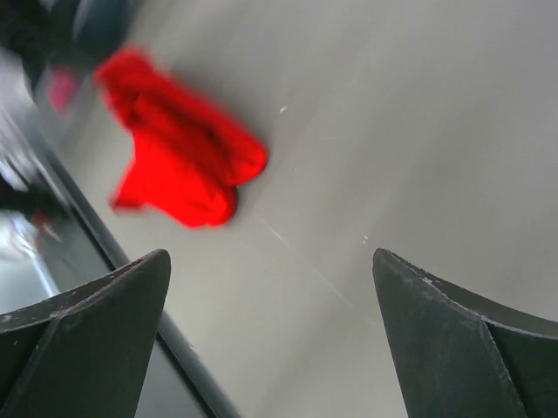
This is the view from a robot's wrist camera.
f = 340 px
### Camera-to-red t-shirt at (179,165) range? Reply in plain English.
Roughly 397 millimetres.

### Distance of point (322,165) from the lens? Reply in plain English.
Maybe 371 millimetres.

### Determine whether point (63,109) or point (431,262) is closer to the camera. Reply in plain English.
Point (431,262), by the look of it.

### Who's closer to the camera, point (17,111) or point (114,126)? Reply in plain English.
Point (114,126) sits closer.

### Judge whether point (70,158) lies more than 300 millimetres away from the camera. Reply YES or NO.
YES

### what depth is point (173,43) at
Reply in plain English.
I'd estimate 532 millimetres.

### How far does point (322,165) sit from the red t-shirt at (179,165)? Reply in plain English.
Around 165 millimetres.

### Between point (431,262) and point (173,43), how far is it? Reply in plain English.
Approximately 488 millimetres.

